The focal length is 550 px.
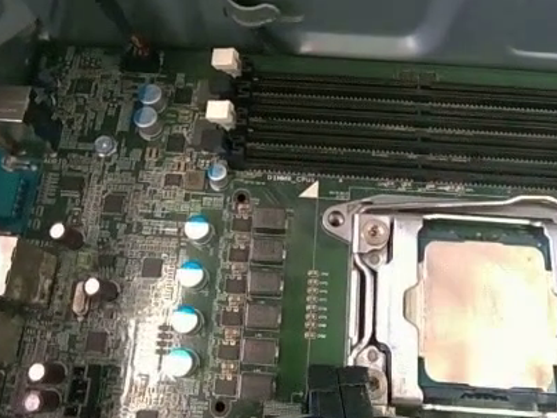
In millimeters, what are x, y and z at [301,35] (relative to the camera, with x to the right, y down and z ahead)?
(8, -64, 198)

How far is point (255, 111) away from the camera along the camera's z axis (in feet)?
0.624

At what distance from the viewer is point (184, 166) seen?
0.190m

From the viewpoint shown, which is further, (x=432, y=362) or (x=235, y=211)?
(x=235, y=211)

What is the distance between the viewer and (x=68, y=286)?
7.08 inches

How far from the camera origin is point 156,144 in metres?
0.194

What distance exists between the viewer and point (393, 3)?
0.176m

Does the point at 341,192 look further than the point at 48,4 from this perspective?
Yes

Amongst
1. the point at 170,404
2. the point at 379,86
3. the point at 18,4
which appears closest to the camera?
the point at 18,4

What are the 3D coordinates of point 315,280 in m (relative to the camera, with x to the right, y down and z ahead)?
(0.012, 0.023, 0.177)

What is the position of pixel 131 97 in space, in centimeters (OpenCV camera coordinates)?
(-5.3, -4.1, 19.9)

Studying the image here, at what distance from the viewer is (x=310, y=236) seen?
0.596 ft

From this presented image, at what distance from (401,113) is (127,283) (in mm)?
108

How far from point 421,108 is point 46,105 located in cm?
13.1

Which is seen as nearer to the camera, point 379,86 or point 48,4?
point 48,4

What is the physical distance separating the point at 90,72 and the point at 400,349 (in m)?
0.146

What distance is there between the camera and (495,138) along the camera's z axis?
0.187 meters

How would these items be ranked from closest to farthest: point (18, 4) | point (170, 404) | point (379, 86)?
point (18, 4) → point (170, 404) → point (379, 86)

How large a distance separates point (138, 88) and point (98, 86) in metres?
0.015

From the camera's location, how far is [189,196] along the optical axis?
7.38 inches

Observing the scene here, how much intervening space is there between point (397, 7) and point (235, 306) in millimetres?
112

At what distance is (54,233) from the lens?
173 millimetres

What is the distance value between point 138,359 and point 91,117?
0.282ft
